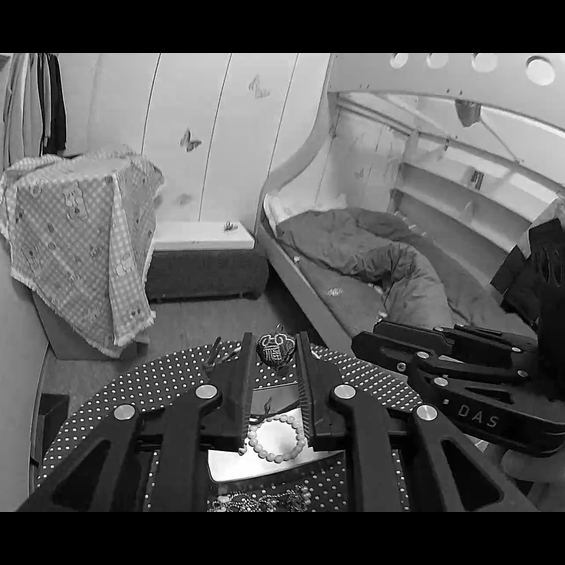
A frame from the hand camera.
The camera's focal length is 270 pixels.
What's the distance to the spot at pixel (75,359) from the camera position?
36.6 inches

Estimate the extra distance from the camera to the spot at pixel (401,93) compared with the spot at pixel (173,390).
23.9 inches

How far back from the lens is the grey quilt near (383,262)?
45.9 inches

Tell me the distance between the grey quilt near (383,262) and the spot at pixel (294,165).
34.2 inches

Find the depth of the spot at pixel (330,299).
42.8 inches

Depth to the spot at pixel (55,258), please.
26.7 inches

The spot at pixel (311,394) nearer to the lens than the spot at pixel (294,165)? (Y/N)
Y

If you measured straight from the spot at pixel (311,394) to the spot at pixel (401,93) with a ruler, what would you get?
51.8 inches

